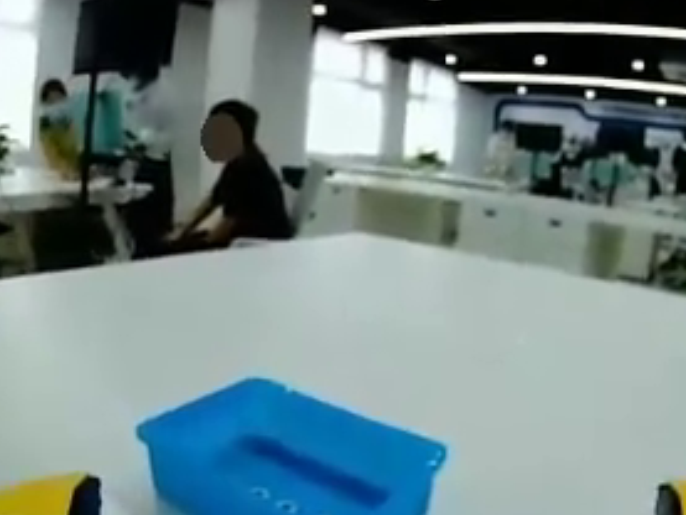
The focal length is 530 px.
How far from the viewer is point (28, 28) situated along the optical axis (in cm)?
351.6

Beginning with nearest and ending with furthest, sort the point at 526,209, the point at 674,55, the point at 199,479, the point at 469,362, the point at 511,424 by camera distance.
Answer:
1. the point at 199,479
2. the point at 511,424
3. the point at 469,362
4. the point at 526,209
5. the point at 674,55

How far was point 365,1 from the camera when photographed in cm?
500.7

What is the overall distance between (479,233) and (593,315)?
2.170 m

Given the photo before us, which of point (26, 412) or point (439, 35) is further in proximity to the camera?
point (439, 35)

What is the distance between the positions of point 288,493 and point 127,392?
0.685 ft

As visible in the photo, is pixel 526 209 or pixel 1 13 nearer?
pixel 526 209

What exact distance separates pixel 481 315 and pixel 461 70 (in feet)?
17.816

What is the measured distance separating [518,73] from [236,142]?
417.3cm

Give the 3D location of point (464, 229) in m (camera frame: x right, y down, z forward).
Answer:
(0.706, -0.163, 2.995)

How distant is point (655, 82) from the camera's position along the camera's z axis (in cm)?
460.1

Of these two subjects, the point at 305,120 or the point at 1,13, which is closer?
the point at 1,13

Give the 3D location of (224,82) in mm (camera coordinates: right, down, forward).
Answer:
(-1035, -1486, 4244)

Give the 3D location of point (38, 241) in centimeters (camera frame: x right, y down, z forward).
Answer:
(-174.6, -7.3, 263.8)

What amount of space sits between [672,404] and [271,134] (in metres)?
4.205

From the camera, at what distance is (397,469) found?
334mm

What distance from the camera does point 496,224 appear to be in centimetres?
285.4

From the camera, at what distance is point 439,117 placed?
18.487 feet

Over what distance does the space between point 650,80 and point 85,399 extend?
584.6 cm

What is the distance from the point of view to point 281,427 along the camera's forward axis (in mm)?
392

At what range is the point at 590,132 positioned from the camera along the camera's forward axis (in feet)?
16.648

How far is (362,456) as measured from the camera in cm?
35.0

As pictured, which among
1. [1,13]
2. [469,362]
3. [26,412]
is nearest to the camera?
[26,412]
